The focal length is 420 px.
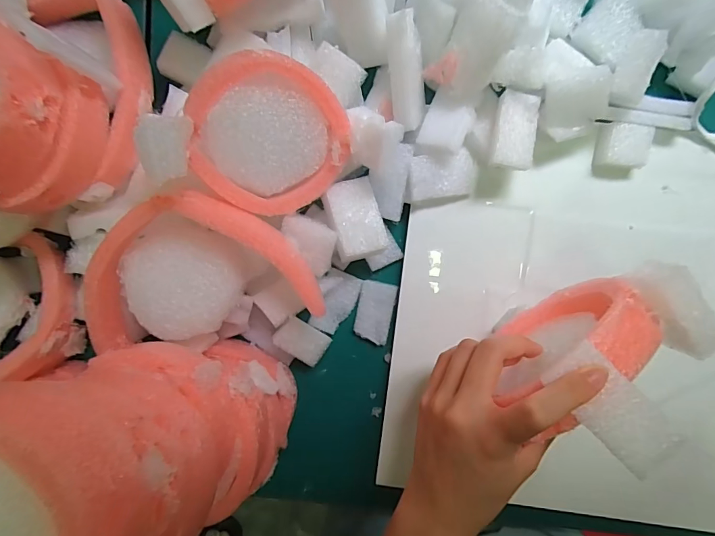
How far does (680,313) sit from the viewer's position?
208 mm

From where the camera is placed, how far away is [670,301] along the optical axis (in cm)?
20.9

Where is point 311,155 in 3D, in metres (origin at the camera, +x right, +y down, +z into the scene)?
(-0.030, -0.073, 0.271)

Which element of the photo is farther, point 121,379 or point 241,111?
point 241,111

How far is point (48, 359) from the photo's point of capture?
29.3 centimetres

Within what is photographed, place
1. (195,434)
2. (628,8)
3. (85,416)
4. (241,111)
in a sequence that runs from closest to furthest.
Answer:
1. (85,416)
2. (195,434)
3. (241,111)
4. (628,8)

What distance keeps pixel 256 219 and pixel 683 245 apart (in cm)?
30.9

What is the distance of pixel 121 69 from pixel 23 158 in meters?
0.084

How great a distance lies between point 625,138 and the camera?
28.8 centimetres

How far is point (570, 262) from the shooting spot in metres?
0.310

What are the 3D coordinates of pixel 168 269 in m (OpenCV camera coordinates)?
(-0.122, 0.001, 0.271)

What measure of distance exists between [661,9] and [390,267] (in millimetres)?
244

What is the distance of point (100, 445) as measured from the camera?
0.475 feet

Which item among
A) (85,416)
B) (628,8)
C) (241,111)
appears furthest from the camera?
(628,8)

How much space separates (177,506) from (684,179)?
376 mm

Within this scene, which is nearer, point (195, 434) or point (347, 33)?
point (195, 434)

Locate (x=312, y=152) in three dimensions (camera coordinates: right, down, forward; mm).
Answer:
(-29, -74, 270)

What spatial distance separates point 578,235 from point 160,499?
0.997ft

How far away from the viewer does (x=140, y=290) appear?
0.272 meters

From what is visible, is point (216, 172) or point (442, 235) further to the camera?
point (442, 235)

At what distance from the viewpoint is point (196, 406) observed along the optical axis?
0.220m

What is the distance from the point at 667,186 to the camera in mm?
304

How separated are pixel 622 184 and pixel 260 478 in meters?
0.331
